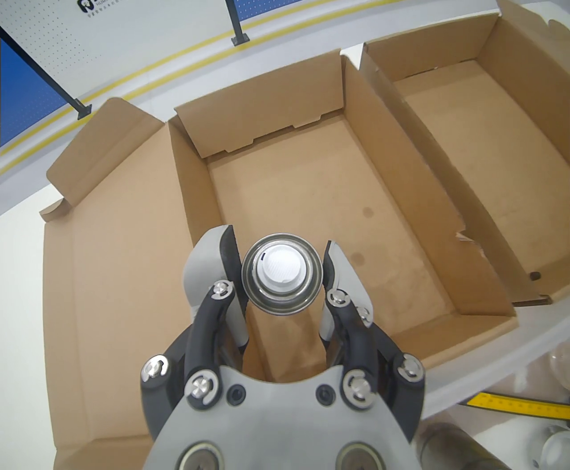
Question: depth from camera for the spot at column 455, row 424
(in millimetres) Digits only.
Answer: 174

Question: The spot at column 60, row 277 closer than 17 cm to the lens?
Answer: no

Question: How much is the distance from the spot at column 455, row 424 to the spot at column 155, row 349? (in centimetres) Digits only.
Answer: 28.0

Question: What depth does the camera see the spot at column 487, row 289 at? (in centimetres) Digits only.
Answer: 15.9

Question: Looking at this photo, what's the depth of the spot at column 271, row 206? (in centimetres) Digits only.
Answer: 26.1

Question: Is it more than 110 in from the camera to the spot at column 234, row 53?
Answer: no

